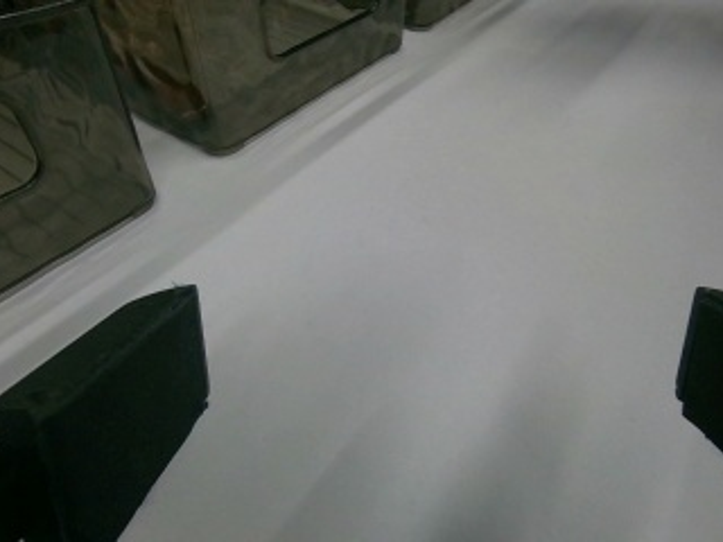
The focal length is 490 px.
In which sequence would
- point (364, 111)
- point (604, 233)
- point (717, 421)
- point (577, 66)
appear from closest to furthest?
point (717, 421) → point (604, 233) → point (364, 111) → point (577, 66)

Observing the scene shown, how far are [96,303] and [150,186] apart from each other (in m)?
0.052

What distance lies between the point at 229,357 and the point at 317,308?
0.108 feet

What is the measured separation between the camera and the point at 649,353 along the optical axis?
161 millimetres

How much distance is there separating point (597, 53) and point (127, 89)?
10.99 inches

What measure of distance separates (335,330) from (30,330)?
0.096m

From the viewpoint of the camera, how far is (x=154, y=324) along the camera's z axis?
0.076 meters

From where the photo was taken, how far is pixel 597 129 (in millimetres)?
251

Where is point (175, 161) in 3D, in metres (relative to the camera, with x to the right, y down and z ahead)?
(-0.081, -0.048, 0.220)

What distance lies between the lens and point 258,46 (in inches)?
8.08

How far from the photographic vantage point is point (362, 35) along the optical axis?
258 millimetres

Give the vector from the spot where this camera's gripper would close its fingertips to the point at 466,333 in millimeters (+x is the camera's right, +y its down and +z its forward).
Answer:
(18, 14, 52)

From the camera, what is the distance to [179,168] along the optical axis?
0.218 meters

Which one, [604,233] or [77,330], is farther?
[604,233]

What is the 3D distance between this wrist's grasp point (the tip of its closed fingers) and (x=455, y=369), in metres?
0.051

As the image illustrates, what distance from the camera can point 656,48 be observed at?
1.044 feet

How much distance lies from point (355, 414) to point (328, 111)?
16.1 cm

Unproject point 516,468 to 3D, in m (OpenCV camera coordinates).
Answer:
(0.044, 0.056, 0.136)

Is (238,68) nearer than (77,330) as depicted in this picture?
No

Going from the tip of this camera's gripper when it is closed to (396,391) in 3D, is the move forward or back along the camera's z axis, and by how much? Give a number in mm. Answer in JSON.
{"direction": "forward", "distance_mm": 38}

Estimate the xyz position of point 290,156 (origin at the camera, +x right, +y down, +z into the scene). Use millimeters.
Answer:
(-32, -52, 225)

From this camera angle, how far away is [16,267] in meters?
0.166

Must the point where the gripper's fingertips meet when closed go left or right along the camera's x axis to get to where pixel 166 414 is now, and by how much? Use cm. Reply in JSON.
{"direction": "left", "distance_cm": 4.9}

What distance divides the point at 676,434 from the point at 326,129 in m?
0.190

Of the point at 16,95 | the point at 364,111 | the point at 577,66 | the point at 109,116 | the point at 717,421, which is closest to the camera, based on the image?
the point at 717,421

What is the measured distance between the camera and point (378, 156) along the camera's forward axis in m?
0.227

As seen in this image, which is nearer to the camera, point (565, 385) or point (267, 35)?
point (565, 385)
